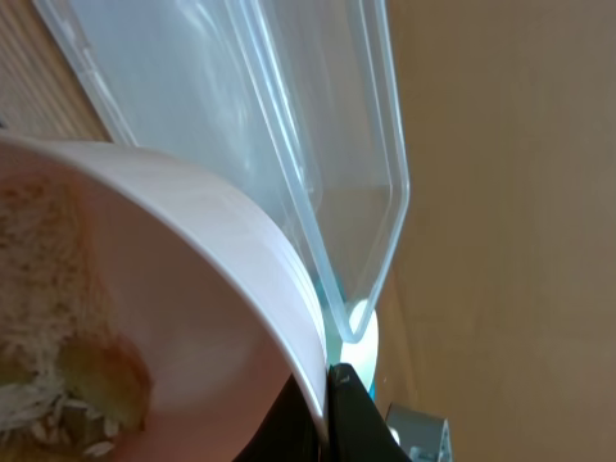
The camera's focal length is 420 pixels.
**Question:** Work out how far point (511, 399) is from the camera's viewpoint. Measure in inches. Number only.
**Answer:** 34.1

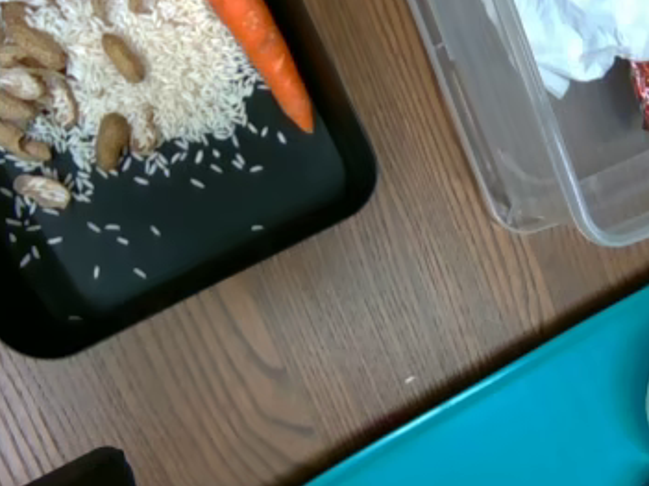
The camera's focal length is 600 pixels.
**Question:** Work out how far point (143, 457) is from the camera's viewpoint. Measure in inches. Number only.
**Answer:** 13.1

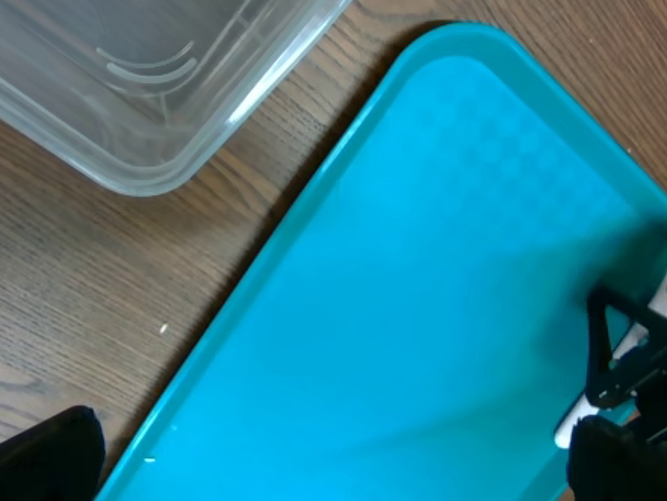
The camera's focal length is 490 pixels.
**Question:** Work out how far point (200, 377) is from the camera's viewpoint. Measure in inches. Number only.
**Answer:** 11.2

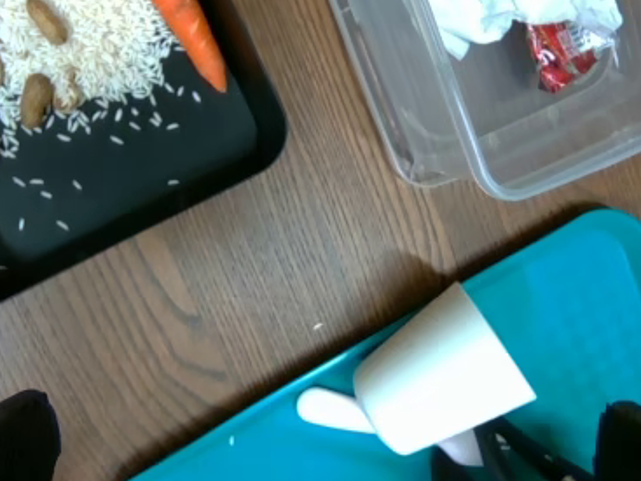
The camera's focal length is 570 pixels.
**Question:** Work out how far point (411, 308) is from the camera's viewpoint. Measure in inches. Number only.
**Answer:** 14.6

